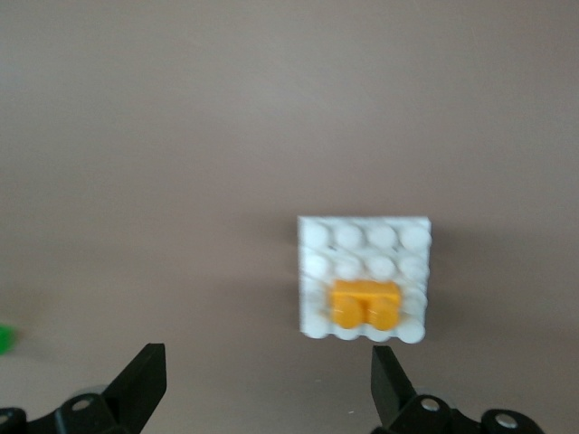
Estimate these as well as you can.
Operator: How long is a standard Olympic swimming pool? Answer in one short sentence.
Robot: A standard Olympic swimming pool is 50 metres long.
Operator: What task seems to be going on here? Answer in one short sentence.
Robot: A robot gripper seems to be handling or assembling toy building bricks.
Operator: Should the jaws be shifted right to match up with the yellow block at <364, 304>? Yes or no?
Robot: yes
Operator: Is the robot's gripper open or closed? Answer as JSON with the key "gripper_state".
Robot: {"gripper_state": "open"}
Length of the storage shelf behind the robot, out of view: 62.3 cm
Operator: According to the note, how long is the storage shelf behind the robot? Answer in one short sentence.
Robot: The storage shelf is 62.3 cm long.
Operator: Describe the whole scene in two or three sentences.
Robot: A white studded toy plate with a small orange brick on it sits on a plain greyish-brown surface. Two black gripper fingers reach in from the bottom of the view, and part of a green object shows at the left edge.
